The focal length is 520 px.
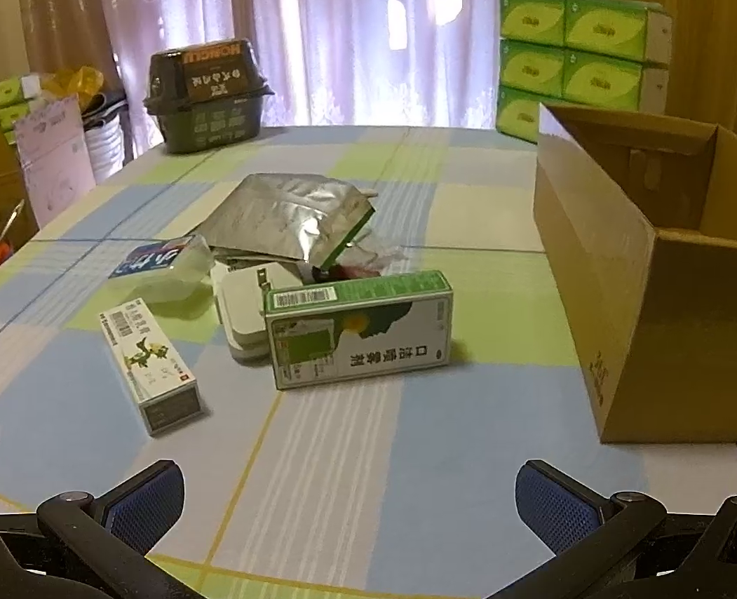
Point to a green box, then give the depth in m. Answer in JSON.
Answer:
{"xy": [357, 328], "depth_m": 0.319}

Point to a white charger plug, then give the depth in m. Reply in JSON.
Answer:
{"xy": [245, 309], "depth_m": 0.351}

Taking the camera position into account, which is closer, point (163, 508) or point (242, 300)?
point (163, 508)

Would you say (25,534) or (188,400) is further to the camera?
(188,400)

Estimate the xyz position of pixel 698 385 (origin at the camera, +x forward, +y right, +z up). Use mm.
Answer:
(247, 183, -44)

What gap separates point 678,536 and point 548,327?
0.320 metres

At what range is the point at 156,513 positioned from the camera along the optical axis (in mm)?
102

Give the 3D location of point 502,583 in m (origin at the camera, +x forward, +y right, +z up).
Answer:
(0.210, 0.063, -0.128)

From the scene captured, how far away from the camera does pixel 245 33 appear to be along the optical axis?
1.553 meters

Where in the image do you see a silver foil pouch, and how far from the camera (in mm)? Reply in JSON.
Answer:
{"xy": [294, 214], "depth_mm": 383}

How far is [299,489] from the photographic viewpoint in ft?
0.860

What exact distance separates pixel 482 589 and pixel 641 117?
1.574ft

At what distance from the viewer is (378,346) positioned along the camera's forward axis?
0.329 metres

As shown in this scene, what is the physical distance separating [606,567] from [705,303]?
20.9cm

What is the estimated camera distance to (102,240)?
55.9 cm

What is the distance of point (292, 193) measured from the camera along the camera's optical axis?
0.399 meters

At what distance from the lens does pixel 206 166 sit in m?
0.750

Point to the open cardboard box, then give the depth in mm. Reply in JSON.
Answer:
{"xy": [698, 302], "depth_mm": 223}

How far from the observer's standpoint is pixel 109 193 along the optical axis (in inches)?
26.96

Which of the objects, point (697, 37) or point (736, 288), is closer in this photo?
point (736, 288)

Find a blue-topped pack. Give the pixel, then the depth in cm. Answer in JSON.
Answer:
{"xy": [161, 260], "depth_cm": 39.6}

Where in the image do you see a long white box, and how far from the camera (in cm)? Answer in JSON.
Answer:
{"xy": [149, 369], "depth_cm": 30.8}
